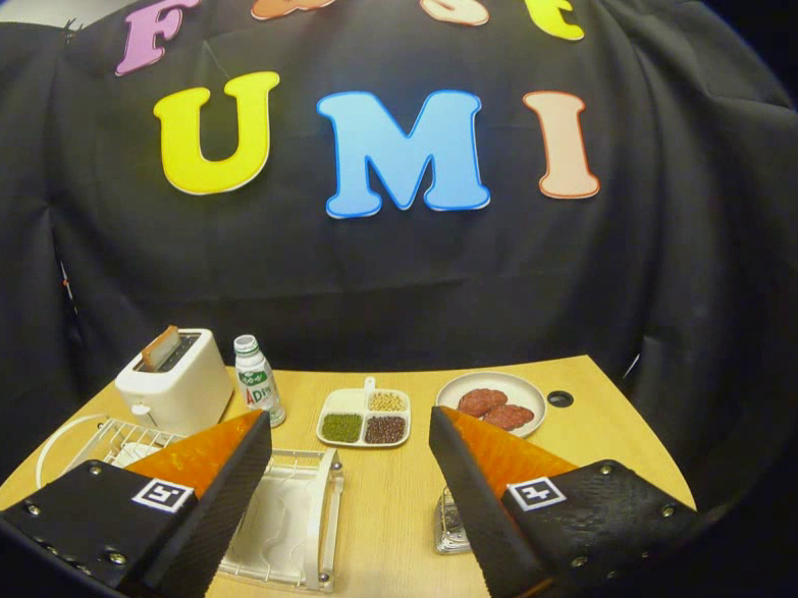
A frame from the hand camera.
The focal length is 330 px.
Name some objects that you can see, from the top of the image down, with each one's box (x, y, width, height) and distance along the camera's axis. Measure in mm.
- yellow letter: [153, 71, 126, 124], 639 mm
- blue letter: [317, 91, 173, 128], 619 mm
- yellow letter: [523, 91, 77, 108], 623 mm
- bread slice: [142, 325, 38, 47], 456 mm
- white toaster: [115, 328, 118, 107], 444 mm
- white bottle: [233, 334, 52, 94], 481 mm
- white divided plate: [436, 372, 110, 66], 556 mm
- white divided plate: [316, 377, 95, 70], 590 mm
- red meat patty: [458, 388, 50, 30], 542 mm

